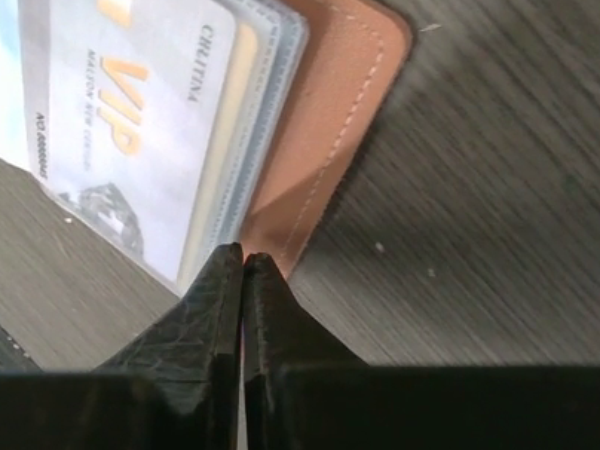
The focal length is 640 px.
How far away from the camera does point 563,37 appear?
9.4cm

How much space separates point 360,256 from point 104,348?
5.69 inches

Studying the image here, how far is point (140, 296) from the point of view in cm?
20.9

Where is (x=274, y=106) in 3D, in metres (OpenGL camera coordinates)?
(-0.005, 0.022, -0.116)

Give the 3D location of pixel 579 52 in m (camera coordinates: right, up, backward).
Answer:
(0.040, 0.025, -0.094)

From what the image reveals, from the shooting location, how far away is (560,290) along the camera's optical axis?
0.121m

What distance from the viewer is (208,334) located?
92 millimetres

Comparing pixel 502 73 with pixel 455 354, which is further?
pixel 455 354

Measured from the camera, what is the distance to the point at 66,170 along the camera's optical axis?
0.161 meters

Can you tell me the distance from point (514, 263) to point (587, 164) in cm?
2.6

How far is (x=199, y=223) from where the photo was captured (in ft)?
0.479

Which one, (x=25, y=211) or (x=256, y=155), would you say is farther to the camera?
(x=25, y=211)

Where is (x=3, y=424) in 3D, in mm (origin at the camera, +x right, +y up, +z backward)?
(-15, -10, -32)

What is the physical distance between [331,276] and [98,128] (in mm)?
64

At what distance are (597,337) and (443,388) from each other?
0.101m

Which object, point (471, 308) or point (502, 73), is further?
point (471, 308)

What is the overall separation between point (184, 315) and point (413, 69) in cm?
5.6

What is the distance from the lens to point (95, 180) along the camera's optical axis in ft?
0.513

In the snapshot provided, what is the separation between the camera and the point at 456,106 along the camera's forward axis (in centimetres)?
10.9

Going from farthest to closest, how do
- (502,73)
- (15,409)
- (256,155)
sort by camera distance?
(256,155)
(502,73)
(15,409)

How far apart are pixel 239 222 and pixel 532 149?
64 mm

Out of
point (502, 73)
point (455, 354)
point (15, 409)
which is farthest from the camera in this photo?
point (455, 354)

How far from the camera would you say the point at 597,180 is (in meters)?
0.105
